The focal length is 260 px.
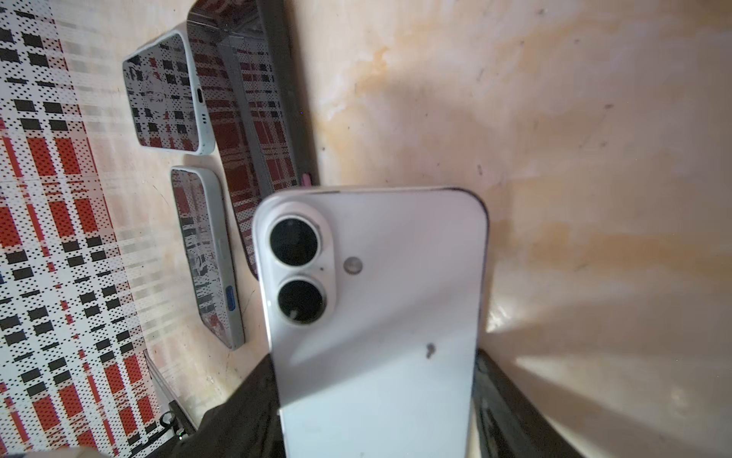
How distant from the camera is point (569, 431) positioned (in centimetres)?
8.1

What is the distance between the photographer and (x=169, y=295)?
0.364 metres

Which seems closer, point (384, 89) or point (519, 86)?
point (519, 86)

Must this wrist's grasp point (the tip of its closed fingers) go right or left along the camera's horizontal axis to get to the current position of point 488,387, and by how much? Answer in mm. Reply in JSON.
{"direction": "right", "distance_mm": 39}

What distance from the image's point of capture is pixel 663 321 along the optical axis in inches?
2.48

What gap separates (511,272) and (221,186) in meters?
0.196

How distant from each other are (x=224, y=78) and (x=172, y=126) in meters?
0.105

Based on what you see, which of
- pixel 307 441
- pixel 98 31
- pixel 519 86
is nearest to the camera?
pixel 519 86

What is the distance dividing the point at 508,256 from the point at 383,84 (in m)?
0.070

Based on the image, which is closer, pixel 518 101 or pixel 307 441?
pixel 518 101

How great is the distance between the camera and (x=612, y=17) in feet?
0.188

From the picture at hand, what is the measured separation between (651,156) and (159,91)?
0.282 m

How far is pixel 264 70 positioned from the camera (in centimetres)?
11.0

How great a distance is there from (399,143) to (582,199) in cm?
5.7

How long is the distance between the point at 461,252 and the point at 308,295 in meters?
0.047

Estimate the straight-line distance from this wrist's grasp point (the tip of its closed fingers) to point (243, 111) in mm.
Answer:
128

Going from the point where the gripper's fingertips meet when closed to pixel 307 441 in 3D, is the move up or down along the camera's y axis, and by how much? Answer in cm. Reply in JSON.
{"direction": "down", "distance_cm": 2.3}

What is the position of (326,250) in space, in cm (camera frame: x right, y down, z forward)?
(-1.3, 0.7, 7.4)

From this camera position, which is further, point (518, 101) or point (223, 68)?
point (223, 68)

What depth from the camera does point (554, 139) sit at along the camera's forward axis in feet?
0.223

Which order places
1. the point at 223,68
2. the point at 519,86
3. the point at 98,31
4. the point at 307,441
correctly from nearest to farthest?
1. the point at 519,86
2. the point at 307,441
3. the point at 223,68
4. the point at 98,31

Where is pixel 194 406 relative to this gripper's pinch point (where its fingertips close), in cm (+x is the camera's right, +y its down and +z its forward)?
(-29.0, 23.0, 32.7)

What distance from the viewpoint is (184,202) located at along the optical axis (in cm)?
21.6

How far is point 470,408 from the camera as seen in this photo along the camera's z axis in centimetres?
9.1

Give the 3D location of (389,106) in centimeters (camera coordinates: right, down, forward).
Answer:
(0.7, -4.0, 9.4)

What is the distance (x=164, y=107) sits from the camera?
20.3 centimetres

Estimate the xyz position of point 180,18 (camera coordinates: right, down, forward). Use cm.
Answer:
(-13.2, -13.3, 17.8)
